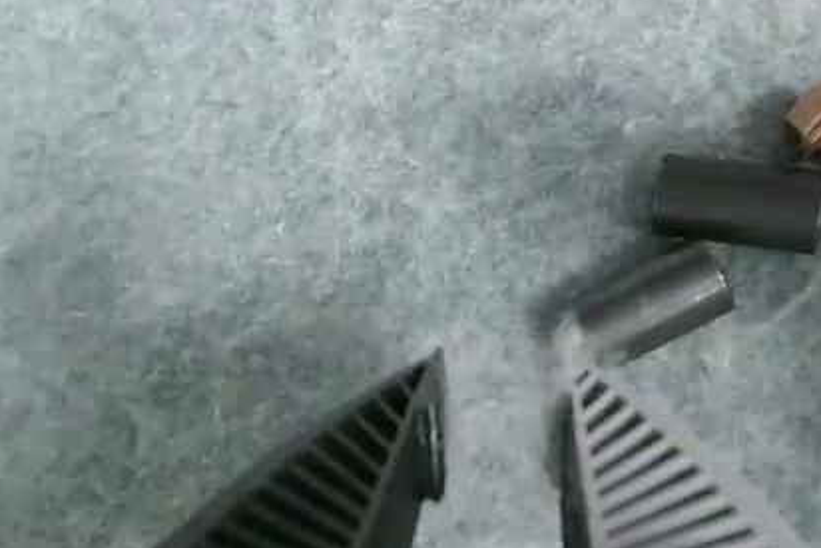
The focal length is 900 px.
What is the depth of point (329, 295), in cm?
21.3
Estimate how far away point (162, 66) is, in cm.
24.6
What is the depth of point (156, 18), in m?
0.251
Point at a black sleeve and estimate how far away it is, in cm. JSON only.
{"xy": [652, 305], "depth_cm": 18.0}
